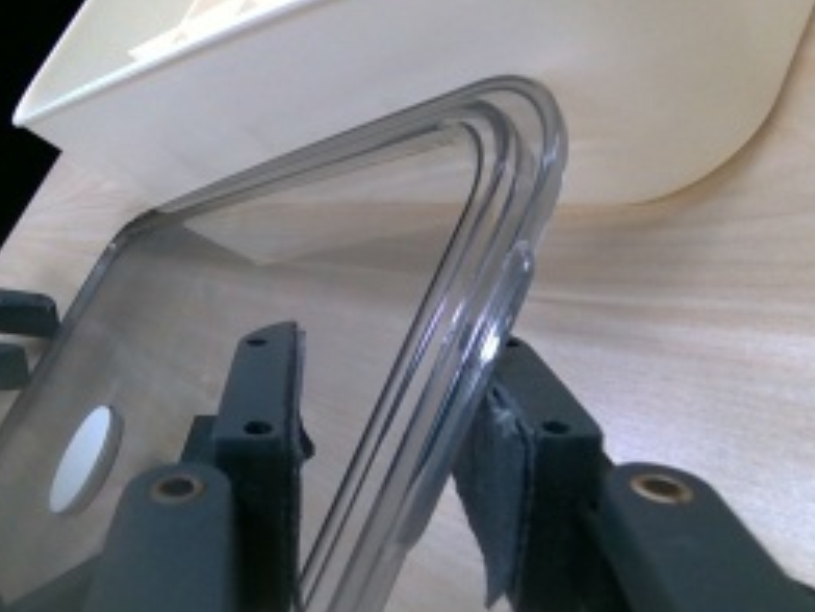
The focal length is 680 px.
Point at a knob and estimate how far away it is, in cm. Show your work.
Pixel: (82, 460)
Edge pixels: (60, 514), (111, 411)
Apparent size = √((111 - 60)² + (514 - 411)²) = 115 px
Real size ≈ 4.3 cm
Distance from the camera = focal length × real size / apparent size = 680 × 4.3 / 115 = 25.4 cm
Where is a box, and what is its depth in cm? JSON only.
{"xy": [438, 60], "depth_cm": 12.5}
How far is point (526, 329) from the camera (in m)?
0.15
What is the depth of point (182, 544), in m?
0.06
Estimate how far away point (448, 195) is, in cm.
18.0
